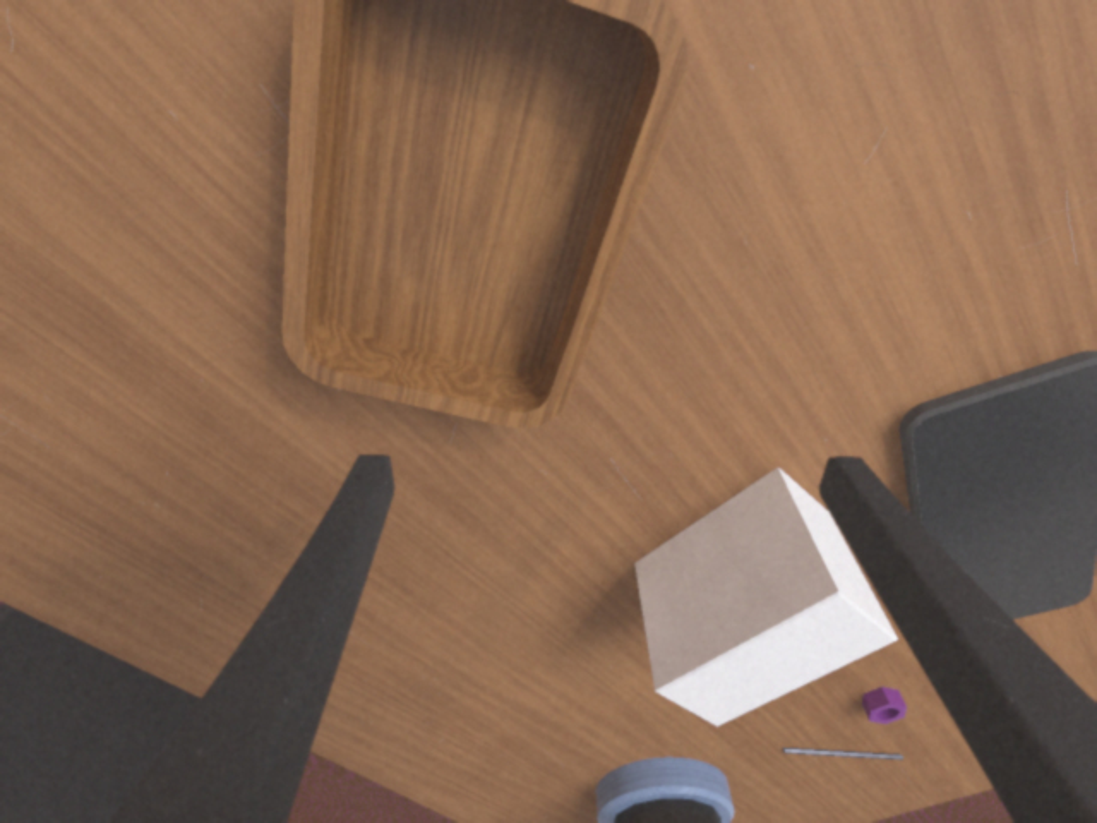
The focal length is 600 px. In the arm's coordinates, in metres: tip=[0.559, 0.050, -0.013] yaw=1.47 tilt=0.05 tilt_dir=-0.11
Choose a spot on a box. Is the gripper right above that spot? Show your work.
Box: pixel (755, 602)
Where the gripper would land: (586, 307)
Error right in the image ≈ 0.061 m
Error up in the image ≈ -0.091 m
Image right, in the arm's axes = (cos(yaw), sin(yaw)) = (cos(1.47), sin(1.47)) = (0.101, 0.995)
Image up, in the arm's axes = (-sin(yaw), cos(yaw)) = (-0.995, 0.101)
Move = error right * image right + error up * image up = 0.061 * (0.101, 0.995) + (-0.091) * (-0.995, 0.101) = (0.097, 0.052) m
Goal = tip + move = (0.559, 0.050) + (0.097, 0.052) = (0.656, 0.102) m
Distance to move = sqrt(0.097^2 + 0.052^2) = 0.110 m
Lined up (within 0.02 m)? 0.110 >= 0.02, so no
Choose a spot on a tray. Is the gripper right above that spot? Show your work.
Tray: pixel (467, 191)
Where the gripper would land: (586, 307)
Error right in the image ≈ -0.037 m
Error up in the image ≈ 0.039 m
Image right, in the arm's axes = (cos(yaw), sin(yaw)) = (cos(1.47), sin(1.47)) = (0.101, 0.995)
Image up, in the arm's axes = (-sin(yaw), cos(yaw)) = (-0.995, 0.101)
Move = error right * image right + error up * image up = -0.037 * (0.101, 0.995) + 0.039 * (-0.995, 0.101) = (-0.043, -0.033) m
Goal = tip + move = (0.559, 0.050) + (-0.043, -0.033) = (0.516, 0.017) m
Distance to move = sqrt((-0.043)^2 + (-0.033)^2) = 0.054 m
Lined up (within 0.02 m)? 0.054 >= 0.02, so no
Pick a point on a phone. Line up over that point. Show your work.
Phone: pixel (1012, 482)
Where the gripper would land: (586, 307)
Error right in the image ≈ 0.173 m
Error up in the image ≈ -0.072 m
Image right, in the arm's axes = (cos(yaw), sin(yaw)) = (cos(1.47), sin(1.47)) = (0.101, 0.995)
Image up, in the arm's axes = (-sin(yaw), cos(yaw)) = (-0.995, 0.101)
Move = error right * image right + error up * image up = 0.173 * (0.101, 0.995) + (-0.072) * (-0.995, 0.101) = (0.089, 0.165) m
Goal = tip + move = (0.559, 0.050) + (0.089, 0.165) = (0.648, 0.215) m
Distance to move = sqrt(0.089^2 + 0.165^2) = 0.187 m
Lined up to begin with (within 0.02 m)? 0.187 >= 0.02, so no
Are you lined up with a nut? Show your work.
Nut: pixel (883, 705)
Where the gripper would land: (586, 307)
Error right in the image ≈ 0.174 m
Error up in the image ≈ -0.235 m
Image right, in the arm's axes = (cos(yaw), sin(yaw)) = (cos(1.47), sin(1.47)) = (0.101, 0.995)
Image up, in the arm's axes = (-sin(yaw), cos(yaw)) = (-0.995, 0.101)
Move = error right * image right + error up * image up = 0.174 * (0.101, 0.995) + (-0.235) * (-0.995, 0.101) = (0.251, 0.149) m
Goal = tip + move = (0.559, 0.050) + (0.251, 0.149) = (0.810, 0.199) m
Distance to move = sqrt(0.251^2 + 0.149^2) = 0.292 m
Lined up (within 0.02 m)? 0.292 >= 0.02, so no
